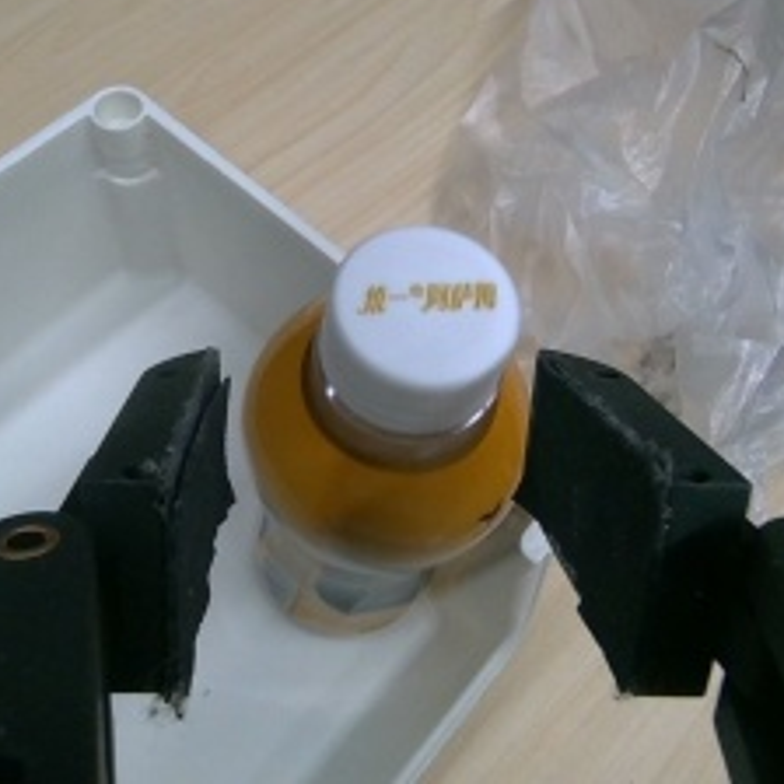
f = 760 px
Q1. Can I get the width of the white cap? Answer in cm. A rough figure will do. Say it as you would aloud.
A1. Three centimetres

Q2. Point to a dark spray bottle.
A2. No dark spray bottle in view

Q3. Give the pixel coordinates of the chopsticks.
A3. Not found

